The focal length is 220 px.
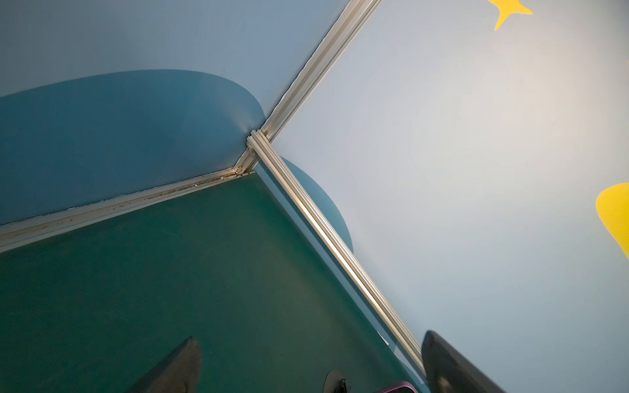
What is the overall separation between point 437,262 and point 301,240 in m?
0.33

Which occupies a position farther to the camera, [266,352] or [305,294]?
[305,294]

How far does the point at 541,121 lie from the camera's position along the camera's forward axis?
1.166ft

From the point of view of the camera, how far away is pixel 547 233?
39.9 cm

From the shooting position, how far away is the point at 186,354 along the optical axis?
3.17 inches

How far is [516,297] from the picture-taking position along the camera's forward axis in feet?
1.50

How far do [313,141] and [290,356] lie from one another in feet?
1.39

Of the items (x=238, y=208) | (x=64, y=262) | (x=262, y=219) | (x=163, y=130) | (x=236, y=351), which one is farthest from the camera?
(x=262, y=219)

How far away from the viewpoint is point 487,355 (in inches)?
20.47

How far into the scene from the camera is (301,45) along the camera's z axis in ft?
1.31

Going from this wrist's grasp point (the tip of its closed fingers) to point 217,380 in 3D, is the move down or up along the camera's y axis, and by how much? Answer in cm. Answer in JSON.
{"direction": "down", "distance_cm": 15.8}

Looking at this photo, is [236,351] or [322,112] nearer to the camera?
[236,351]

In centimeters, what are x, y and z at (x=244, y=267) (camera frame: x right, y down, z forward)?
(-12.5, 8.9, 42.5)

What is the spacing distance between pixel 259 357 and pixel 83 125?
362mm

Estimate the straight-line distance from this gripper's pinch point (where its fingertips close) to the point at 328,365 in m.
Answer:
0.42

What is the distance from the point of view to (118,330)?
261 mm

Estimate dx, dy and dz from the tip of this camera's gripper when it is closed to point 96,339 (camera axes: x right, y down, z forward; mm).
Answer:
(-239, 74, 152)

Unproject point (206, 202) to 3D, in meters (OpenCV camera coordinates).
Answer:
(-0.207, -0.029, 0.439)

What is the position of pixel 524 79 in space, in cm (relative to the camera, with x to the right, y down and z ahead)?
(33.9, -20.5, 34.8)

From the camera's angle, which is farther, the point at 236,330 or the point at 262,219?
the point at 262,219

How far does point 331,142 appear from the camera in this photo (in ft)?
1.67

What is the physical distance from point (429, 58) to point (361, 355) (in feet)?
1.93

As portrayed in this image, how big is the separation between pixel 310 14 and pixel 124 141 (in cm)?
32.5

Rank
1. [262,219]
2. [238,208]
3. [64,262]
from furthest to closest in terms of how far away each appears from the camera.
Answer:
[262,219] → [238,208] → [64,262]

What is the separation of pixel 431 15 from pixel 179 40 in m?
0.39

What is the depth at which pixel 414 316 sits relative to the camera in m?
0.56

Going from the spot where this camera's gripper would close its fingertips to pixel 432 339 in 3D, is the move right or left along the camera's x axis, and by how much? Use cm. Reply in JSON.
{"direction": "right", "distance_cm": 4.9}
